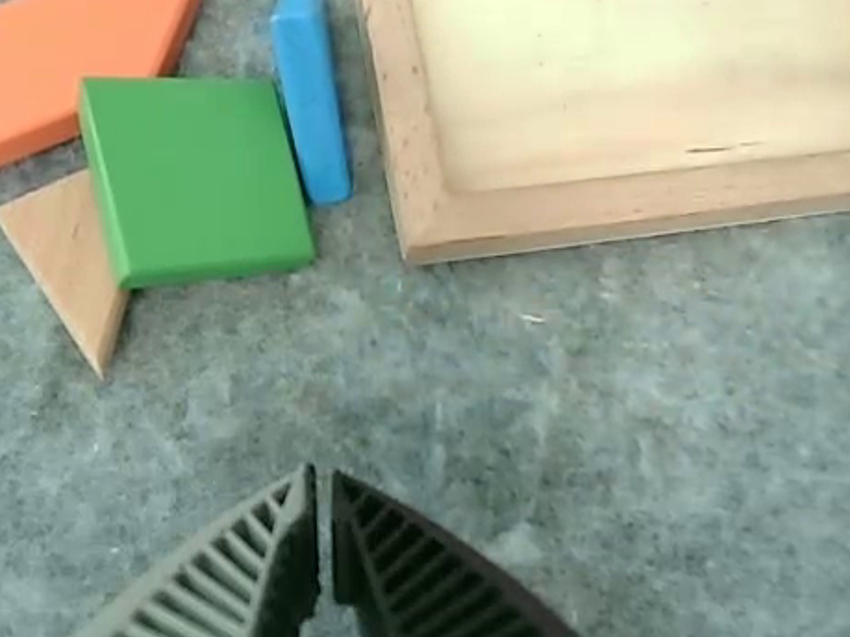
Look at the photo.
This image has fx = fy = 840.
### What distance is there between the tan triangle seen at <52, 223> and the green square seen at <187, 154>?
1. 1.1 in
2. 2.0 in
1. 1.1 in

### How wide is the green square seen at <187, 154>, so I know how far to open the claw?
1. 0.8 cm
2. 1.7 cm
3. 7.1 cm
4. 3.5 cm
4. 3.5 cm

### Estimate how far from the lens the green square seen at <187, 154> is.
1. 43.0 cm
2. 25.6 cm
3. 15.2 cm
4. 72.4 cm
3. 15.2 cm

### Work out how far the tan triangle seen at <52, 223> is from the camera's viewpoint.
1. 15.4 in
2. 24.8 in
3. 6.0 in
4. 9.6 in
3. 6.0 in

